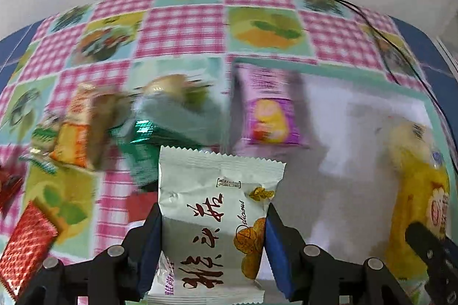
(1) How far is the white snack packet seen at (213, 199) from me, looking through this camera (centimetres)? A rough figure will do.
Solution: about 10 centimetres
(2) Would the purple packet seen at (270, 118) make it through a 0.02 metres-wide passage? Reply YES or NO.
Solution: NO
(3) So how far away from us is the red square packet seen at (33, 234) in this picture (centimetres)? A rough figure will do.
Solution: about 17 centimetres
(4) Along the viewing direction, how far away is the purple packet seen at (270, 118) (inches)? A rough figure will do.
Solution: about 7 inches
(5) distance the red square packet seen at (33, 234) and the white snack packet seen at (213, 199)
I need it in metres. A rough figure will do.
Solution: about 0.21 metres
